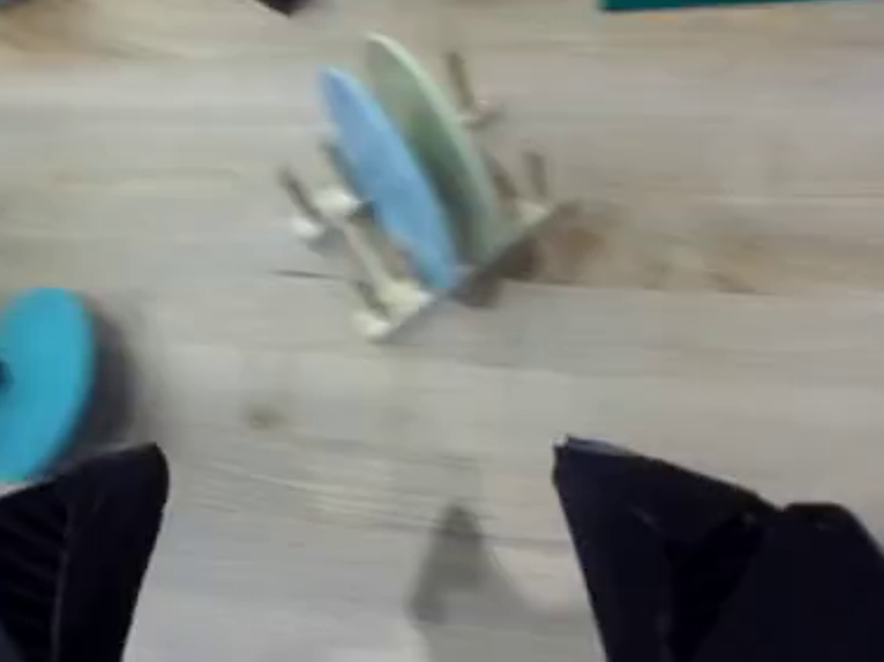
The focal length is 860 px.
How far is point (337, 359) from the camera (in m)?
0.466
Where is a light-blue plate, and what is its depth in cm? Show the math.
Location: (419, 230)
Edges: (323, 73), (452, 284)
Size in pixels = √((452 - 323)² + (284 - 73)²) = 247 px
Actual size ≈ 11.4 cm
Distance from the camera = focal length · actual size / size in pixels = 860 · 11.4 / 247 = 39.7 cm
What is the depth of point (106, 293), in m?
0.513
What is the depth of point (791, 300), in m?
0.411
